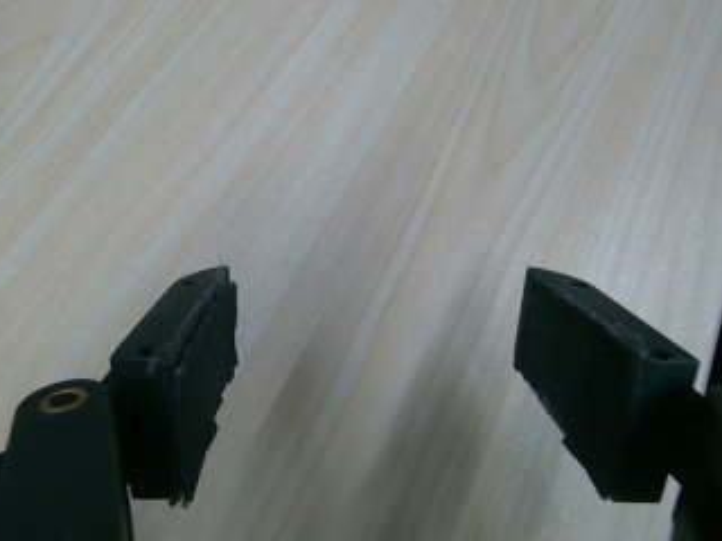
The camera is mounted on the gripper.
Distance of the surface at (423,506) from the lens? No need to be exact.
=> The surface at (423,506) sits about 0.12 metres away.
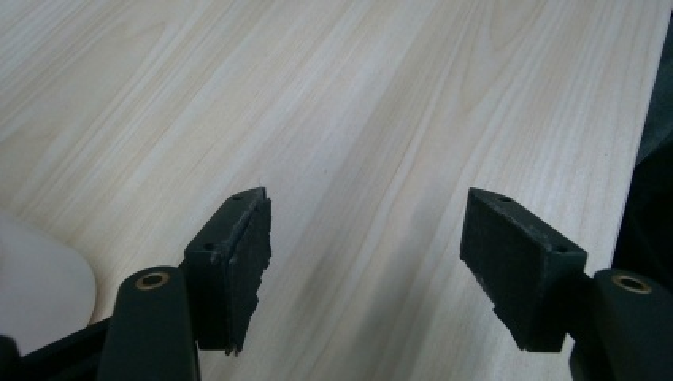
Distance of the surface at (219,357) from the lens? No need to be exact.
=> The surface at (219,357) sits about 0.12 metres away.
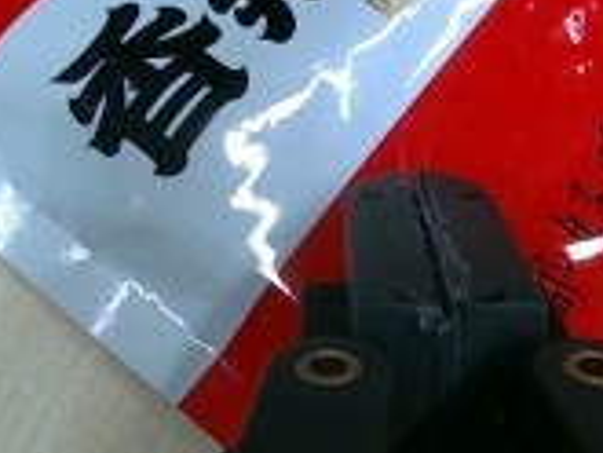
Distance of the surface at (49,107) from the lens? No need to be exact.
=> The surface at (49,107) sits about 0.13 metres away.
